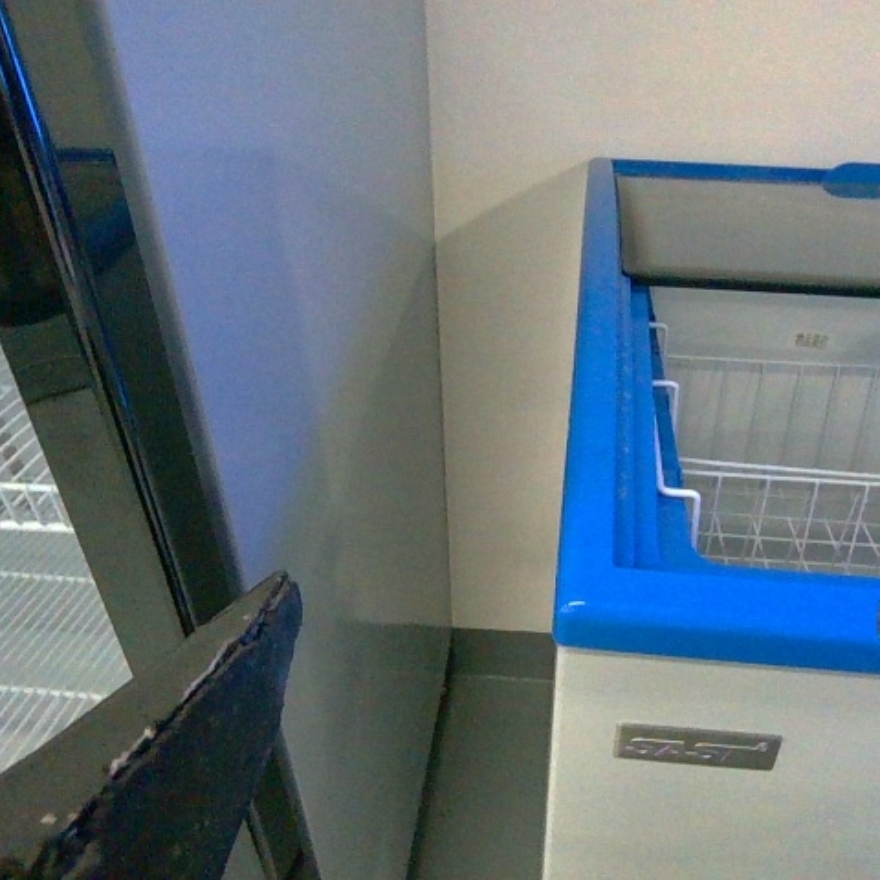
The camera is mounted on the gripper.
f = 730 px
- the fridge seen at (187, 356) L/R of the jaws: left
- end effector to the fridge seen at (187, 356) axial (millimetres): 189
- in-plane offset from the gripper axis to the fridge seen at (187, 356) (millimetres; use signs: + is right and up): [-140, -41]
